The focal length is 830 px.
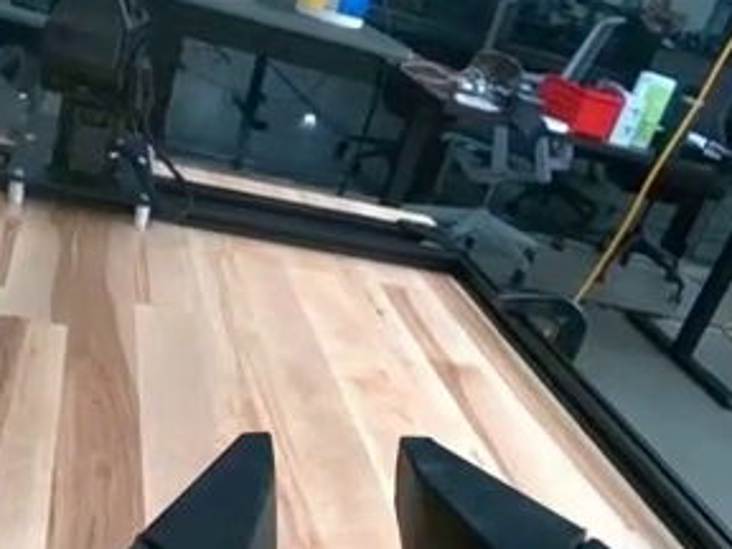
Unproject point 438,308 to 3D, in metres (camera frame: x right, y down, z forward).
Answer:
(0.061, 0.031, 0.730)

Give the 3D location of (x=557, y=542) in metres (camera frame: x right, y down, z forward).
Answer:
(0.017, 0.024, 0.074)

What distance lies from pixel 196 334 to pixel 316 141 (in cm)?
314.7

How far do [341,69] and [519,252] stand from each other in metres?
2.737

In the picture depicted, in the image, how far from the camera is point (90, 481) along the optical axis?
37.6 centimetres

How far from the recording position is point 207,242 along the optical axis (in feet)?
2.330

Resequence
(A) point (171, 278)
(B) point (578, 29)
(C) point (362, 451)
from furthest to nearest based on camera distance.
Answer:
(B) point (578, 29)
(A) point (171, 278)
(C) point (362, 451)

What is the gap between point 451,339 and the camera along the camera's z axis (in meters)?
0.677

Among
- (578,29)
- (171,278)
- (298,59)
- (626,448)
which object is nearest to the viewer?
(626,448)

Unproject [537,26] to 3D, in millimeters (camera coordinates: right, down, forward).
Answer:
(725, -1067, 3727)

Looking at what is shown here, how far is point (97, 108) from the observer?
673mm

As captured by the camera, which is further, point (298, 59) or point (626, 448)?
point (298, 59)

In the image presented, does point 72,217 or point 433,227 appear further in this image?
point 433,227

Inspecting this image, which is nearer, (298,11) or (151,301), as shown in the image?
(151,301)

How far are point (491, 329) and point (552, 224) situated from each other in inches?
136.46

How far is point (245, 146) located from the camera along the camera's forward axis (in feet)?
11.933

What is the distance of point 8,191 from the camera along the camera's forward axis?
0.657 m

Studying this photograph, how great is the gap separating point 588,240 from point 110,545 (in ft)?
12.986

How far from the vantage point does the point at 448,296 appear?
0.771 m

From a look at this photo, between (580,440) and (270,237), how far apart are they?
0.335m

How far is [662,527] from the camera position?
505 mm

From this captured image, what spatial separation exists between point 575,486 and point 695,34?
12.295 ft

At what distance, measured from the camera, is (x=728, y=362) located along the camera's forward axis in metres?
3.477
